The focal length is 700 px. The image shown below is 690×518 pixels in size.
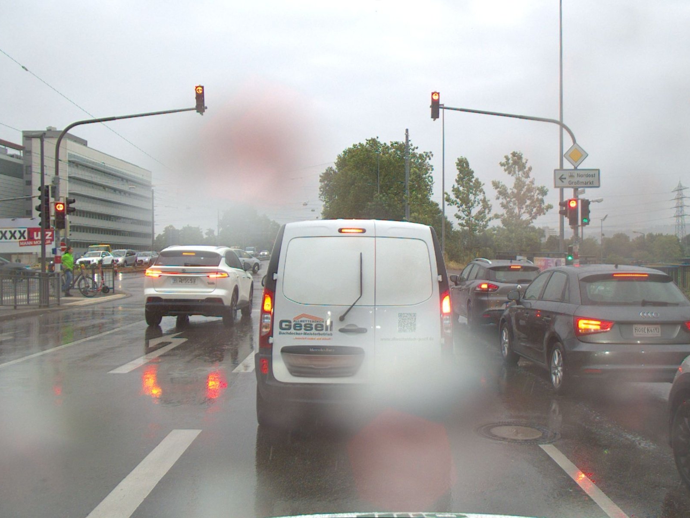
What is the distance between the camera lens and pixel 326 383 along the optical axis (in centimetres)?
572

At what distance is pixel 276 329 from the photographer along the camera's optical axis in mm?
5784

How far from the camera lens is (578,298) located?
24.5ft

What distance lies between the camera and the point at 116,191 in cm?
1397

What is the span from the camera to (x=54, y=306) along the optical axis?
19816 millimetres

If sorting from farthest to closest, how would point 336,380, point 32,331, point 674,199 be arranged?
point 674,199
point 32,331
point 336,380

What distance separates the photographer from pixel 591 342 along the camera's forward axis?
720 centimetres

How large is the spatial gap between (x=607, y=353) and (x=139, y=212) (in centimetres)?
996

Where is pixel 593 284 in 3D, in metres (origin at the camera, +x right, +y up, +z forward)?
(2.66, -0.26, 7.33)

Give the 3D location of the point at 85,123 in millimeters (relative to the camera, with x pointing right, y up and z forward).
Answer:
(-8465, 4214, 23130)

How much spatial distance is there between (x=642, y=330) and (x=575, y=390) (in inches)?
36.5

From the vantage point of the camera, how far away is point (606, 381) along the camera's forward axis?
7167mm

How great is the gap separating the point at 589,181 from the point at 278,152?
19.2 metres

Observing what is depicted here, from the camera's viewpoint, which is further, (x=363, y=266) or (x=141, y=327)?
(x=141, y=327)

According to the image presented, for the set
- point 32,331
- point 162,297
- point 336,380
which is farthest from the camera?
point 32,331

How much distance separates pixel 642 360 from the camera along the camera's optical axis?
712cm

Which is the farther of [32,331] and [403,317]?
[32,331]

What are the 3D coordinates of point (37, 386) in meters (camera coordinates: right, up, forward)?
(-9.80, -3.86, 22.68)

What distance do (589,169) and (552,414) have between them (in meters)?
17.3

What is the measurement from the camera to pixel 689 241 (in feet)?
71.4

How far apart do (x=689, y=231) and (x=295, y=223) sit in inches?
769

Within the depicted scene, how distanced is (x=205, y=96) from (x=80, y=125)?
4.24 m
